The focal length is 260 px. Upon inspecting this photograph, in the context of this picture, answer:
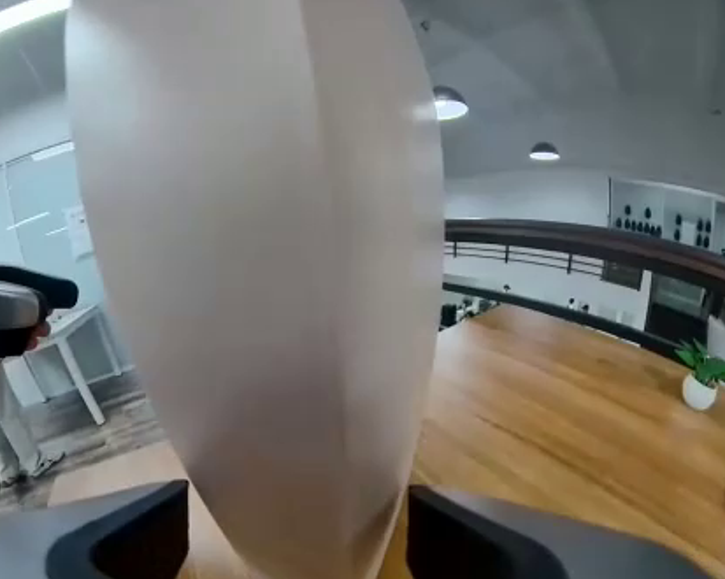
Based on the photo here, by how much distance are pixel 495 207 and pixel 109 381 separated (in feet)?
25.466

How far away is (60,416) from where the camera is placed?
1.133 metres

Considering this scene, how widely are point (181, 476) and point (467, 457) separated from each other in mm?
310

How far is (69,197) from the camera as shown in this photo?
1494 millimetres

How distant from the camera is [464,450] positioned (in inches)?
9.71

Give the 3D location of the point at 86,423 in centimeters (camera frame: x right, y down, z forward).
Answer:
(-201.5, 89.5, 111.8)

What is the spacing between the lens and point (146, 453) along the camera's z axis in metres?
0.213

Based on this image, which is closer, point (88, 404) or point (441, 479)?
point (441, 479)

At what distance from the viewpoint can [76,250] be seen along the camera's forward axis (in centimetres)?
156.5

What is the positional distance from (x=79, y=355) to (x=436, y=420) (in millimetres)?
3075

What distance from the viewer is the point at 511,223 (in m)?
0.794

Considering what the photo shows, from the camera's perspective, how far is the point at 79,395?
1455 mm

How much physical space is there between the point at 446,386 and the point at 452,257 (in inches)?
299.28

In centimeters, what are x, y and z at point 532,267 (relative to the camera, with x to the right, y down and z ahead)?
(384.9, -62.4, 592.5)

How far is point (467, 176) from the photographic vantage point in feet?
21.316

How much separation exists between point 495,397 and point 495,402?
1.3 cm

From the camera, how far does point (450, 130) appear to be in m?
5.672

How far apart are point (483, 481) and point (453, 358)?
0.248 metres

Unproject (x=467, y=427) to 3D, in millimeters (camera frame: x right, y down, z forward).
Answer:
(129, 151, 281)
